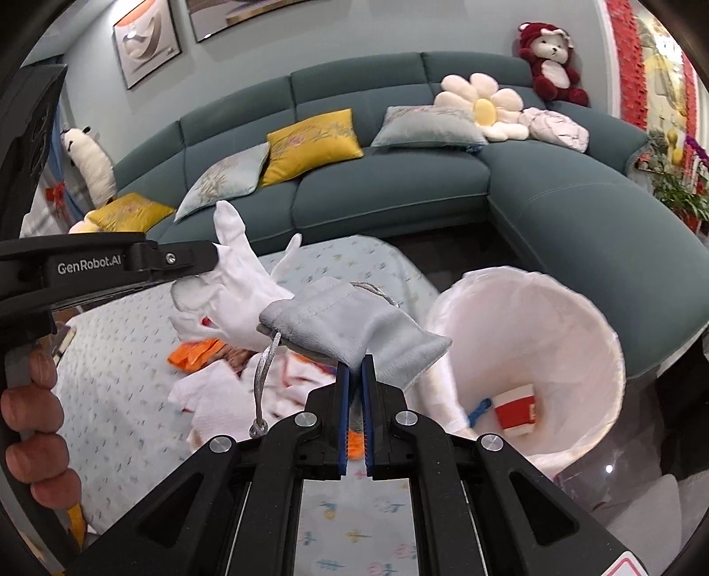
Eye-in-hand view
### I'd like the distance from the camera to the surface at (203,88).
109.3 cm

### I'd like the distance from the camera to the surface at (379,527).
17.7 cm

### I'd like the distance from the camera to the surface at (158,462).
24.1 cm

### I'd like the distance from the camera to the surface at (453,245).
113.3 cm

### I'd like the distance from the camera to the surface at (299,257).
50.2 cm

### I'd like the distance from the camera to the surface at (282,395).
27.0 cm

